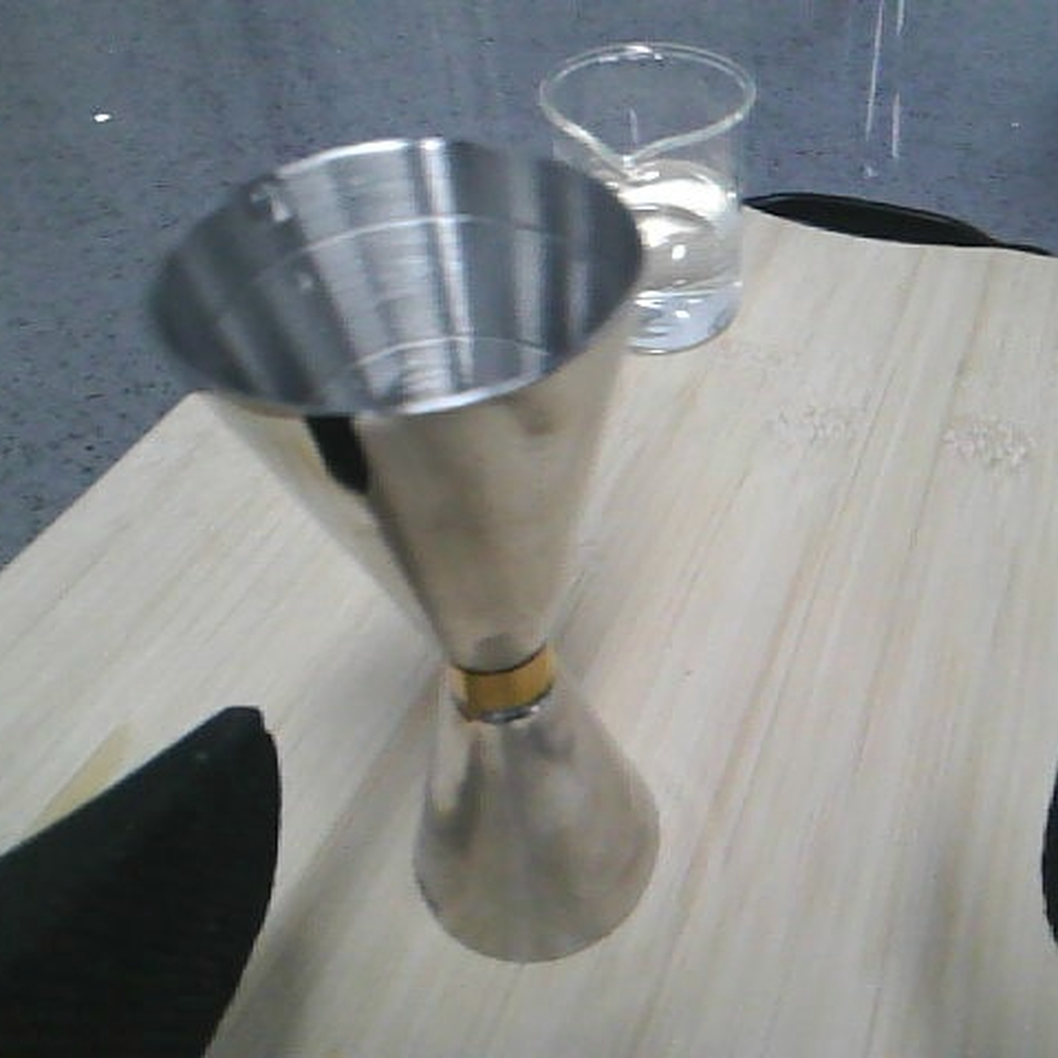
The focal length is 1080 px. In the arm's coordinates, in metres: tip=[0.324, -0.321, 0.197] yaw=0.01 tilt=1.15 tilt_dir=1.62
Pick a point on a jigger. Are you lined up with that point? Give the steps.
Jigger: pixel (441, 532)
Going straight down, the gripper lands at: (690, 1024)
Offset right in the picture ≈ -0.021 m
Offset up in the picture ≈ 0.013 m
Picture right, in the arm's axes = (cos(yaw), sin(yaw)) = (cos(0.01), sin(0.01)) = (1.000, 0.010)
Picture up, in the arm's axes = (-sin(yaw), cos(yaw)) = (-0.010, 1.000)
Move = offset right * picture right + offset up * picture up = -0.021 * (1.000, 0.010) + 0.013 * (-0.010, 1.000) = (-0.021, 0.013) m
Target = tip + move = (0.324, -0.321) + (-0.021, 0.013) = (0.303, -0.308) m
Distance to move = sqrt((-0.021)^2 + 0.013^2) = 0.025 m
Lined up (within 0.02 m)? 0.025 >= 0.02, so no
